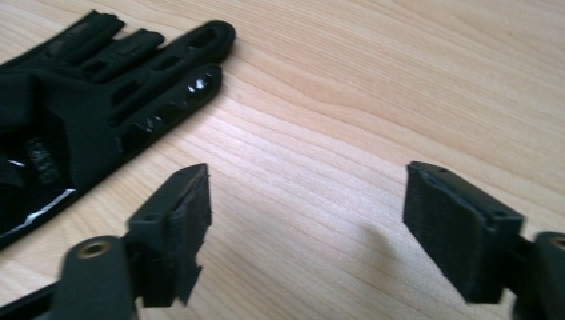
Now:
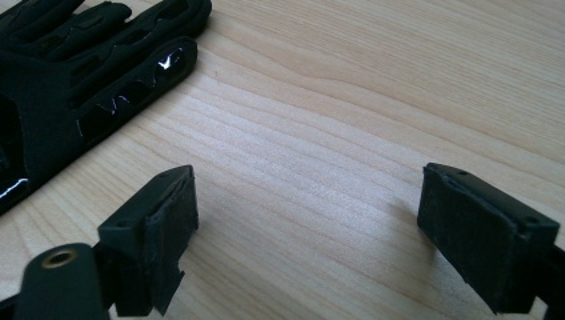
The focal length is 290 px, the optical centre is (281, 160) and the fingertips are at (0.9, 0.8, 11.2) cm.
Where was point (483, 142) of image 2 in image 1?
[481, 167]
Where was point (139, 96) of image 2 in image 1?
[170, 116]
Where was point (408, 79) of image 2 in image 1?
[413, 107]
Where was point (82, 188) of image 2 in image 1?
[119, 198]
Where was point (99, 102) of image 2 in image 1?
[136, 121]
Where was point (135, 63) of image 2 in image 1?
[168, 86]
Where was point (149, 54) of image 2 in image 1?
[181, 78]
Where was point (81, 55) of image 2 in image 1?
[121, 78]
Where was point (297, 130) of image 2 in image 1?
[312, 151]
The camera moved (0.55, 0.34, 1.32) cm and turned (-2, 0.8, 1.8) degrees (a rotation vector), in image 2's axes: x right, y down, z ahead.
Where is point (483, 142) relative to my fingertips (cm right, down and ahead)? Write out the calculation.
Match in image 1: (481, 167)
Lens distortion: small
Without the rotation = (481, 167) rotated by (2, -0.8, -1.8) degrees = (475, 151)
Parallax in y = 151 − 142 = 9 px, too small to triangulate
Depth by eye ≈ 12.0 cm
Right of the camera = (x − centre x) × depth / focal length = (483 − 281) × 12.0 / 290 = 8.4 cm
Down from the camera = (y − centre y) × depth / focal length = (142 − 160) × 12.0 / 290 = -0.7 cm
Offset = (right, down, depth) − fingertips = (8.4, -0.7, 12.0) − (0.9, 0.8, 11.2) = (7.5, -1.5, 0.8) cm
Would closing now pinch that exact spot? no
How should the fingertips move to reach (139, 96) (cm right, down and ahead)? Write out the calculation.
Match in image 1: (170, 116)
Lens distortion: small
Without the rotation = (170, 116) rotated by (2, -0.8, -1.8) degrees = (163, 109)
Parallax in x = 163 − 139 = 24 px
Pixels from centre = 163 − 281 = -118 px
Depth = (focal length × move right − pixels from centre × move ahead) / parallax = (290 × 0.55 − (-118) × 1.32) / 24 = (159.5 − (-155.76)) / 24 = 315.26 / 24 = 13.1 cm
Right of the camera = (x − centre x) × depth / focal length = (139 − 281) × 13.1 / 290 = -6.4 cm
Down from the camera = (y − centre y) × depth / focal length = (96 − 160) × 13.1 / 290 = -2.9 cm
Offset = (right, down, depth) − fingertips = (-6.4, -2.9, 13.1) − (0.9, 0.8, 11.2) = (-7.3, -3.7, 1.9) cm
Would closing now pinch that exact spot? no
